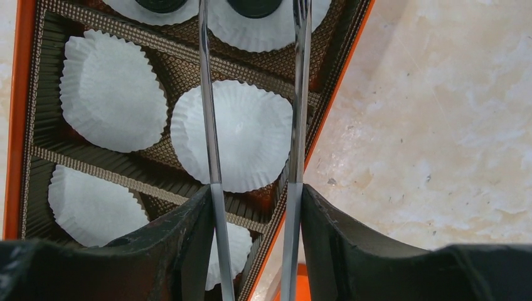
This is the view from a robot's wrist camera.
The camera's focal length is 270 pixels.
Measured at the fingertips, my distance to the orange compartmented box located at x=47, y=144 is 0.17m.
